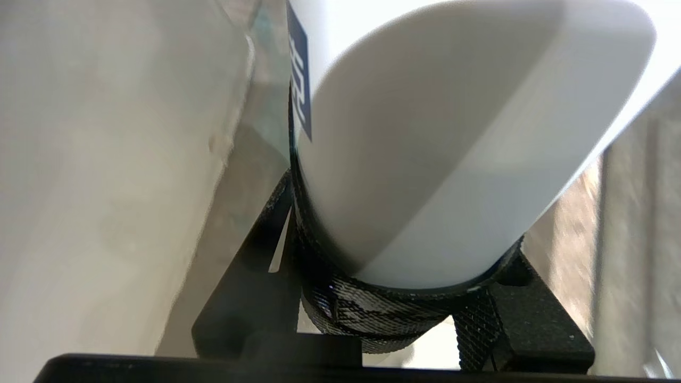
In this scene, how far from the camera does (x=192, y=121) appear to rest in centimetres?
30.7

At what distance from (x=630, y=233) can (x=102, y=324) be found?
1.485 feet

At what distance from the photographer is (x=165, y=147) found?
11.46 inches

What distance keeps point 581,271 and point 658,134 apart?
21.7cm

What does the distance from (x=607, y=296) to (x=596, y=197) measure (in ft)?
0.289

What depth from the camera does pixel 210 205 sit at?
1.017ft

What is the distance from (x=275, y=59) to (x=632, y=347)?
0.413 meters

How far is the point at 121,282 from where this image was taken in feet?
0.871

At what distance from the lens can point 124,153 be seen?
26.7 cm

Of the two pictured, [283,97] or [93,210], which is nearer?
[93,210]

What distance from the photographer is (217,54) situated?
32.4 centimetres

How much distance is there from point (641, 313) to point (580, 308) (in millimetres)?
76

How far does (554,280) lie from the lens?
293mm

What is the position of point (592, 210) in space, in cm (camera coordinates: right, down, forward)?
(22.8, 1.8, 30.8)

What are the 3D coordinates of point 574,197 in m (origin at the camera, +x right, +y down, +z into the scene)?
(0.212, 0.006, 0.310)

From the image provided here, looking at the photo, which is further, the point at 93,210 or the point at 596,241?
the point at 596,241

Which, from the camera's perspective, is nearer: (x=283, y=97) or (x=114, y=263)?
(x=114, y=263)

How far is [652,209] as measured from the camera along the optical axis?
0.354 metres

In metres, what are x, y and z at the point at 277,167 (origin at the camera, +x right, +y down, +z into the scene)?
(-0.062, -0.022, 0.327)

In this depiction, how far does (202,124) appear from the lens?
0.314 metres

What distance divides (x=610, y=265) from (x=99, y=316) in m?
0.423
